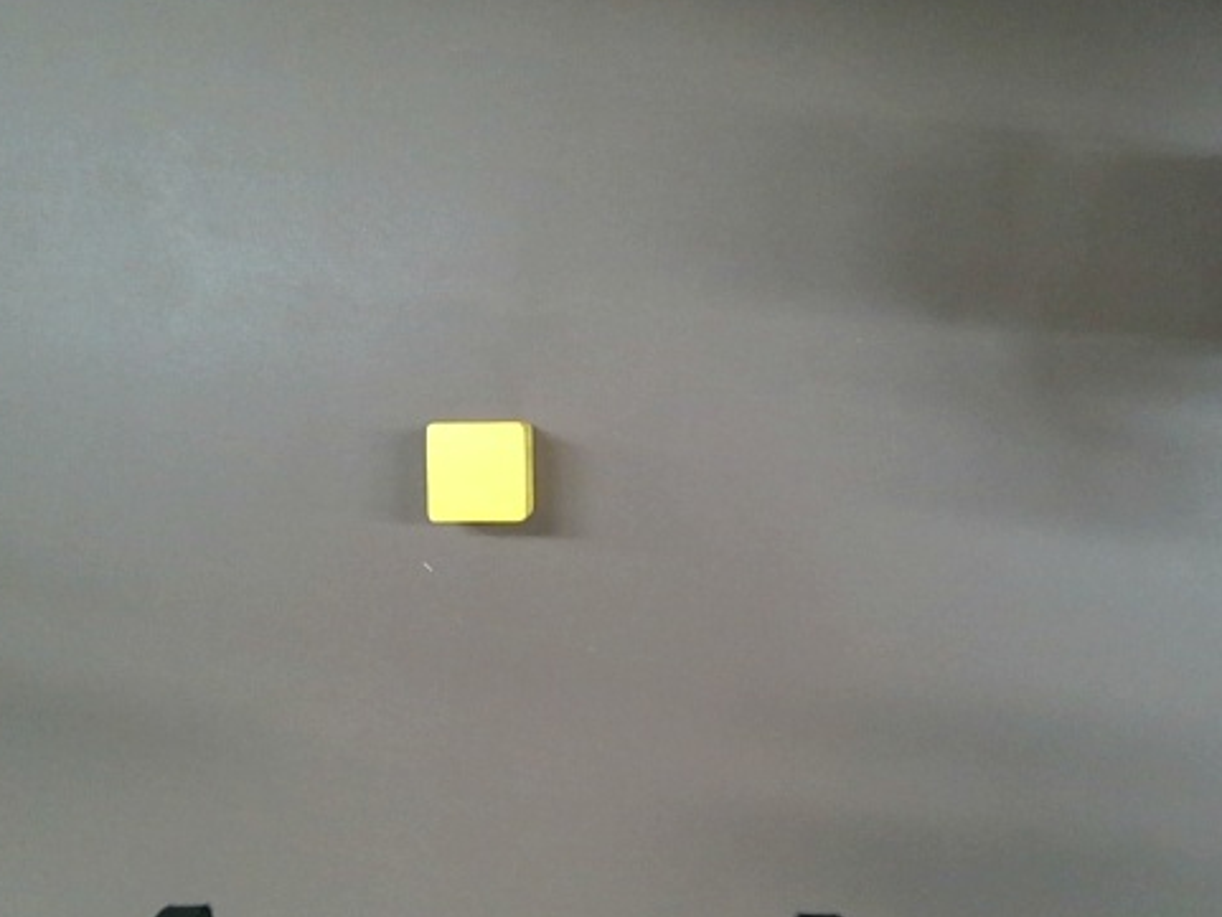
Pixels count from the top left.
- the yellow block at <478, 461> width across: 5.2 cm
